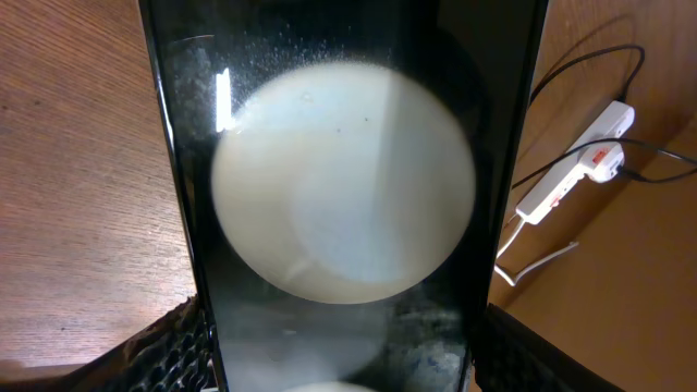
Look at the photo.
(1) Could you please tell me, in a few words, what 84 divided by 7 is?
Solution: It is 12
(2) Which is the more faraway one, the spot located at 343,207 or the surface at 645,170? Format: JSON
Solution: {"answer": "surface at 645,170"}
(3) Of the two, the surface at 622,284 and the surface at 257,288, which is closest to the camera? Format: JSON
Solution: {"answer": "surface at 257,288"}
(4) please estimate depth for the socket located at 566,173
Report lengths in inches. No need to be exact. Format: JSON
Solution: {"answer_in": 20}
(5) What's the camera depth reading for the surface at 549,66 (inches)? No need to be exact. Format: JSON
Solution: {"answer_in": 15}
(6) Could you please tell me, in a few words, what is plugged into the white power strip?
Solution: Black cables
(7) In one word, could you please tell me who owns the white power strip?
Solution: Unknown
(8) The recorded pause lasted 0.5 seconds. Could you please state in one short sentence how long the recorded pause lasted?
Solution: The recorded pause lasted 0.5 seconds.
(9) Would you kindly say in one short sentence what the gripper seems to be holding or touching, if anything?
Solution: The gripper seems to be holding a glossy black rectangular object between its fingers.
